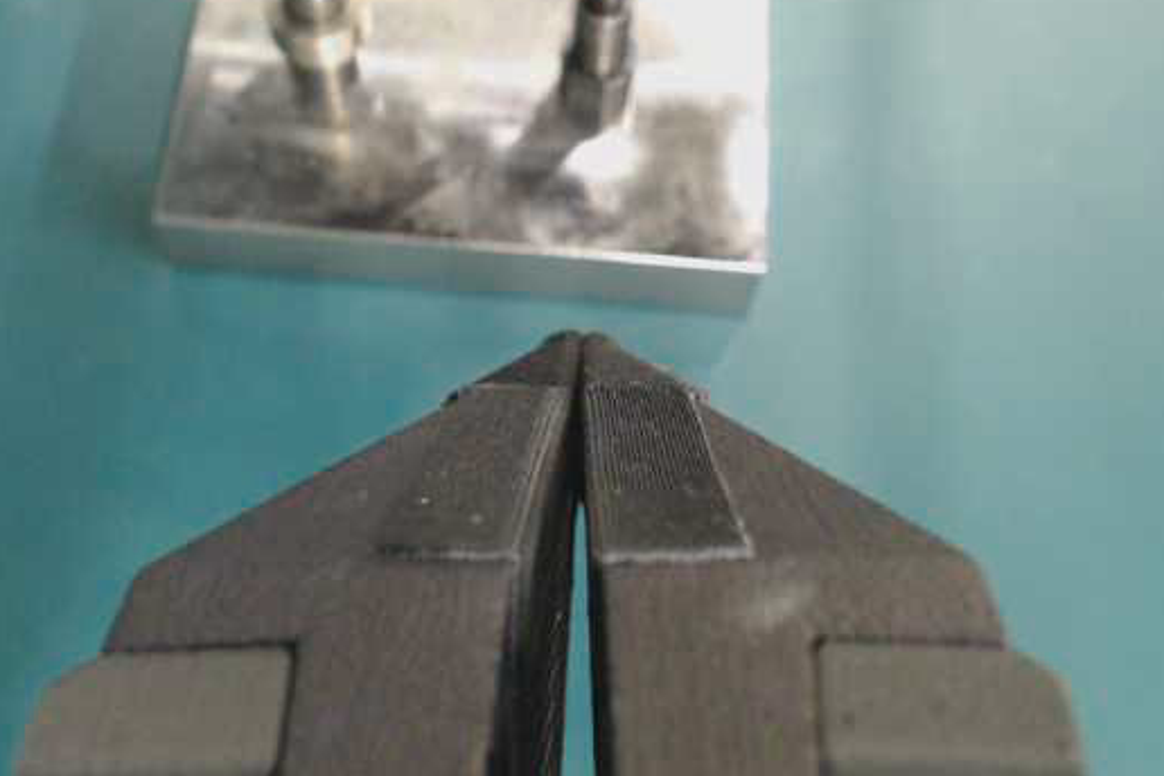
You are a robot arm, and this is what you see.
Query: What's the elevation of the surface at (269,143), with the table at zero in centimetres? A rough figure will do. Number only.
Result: 2
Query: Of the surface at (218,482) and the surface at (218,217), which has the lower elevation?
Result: surface at (218,482)
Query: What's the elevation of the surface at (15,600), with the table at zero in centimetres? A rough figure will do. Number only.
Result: 0
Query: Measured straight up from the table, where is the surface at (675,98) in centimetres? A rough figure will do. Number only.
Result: 2
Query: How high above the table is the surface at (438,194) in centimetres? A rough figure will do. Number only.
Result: 2
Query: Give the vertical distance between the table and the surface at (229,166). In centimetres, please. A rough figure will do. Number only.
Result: 2
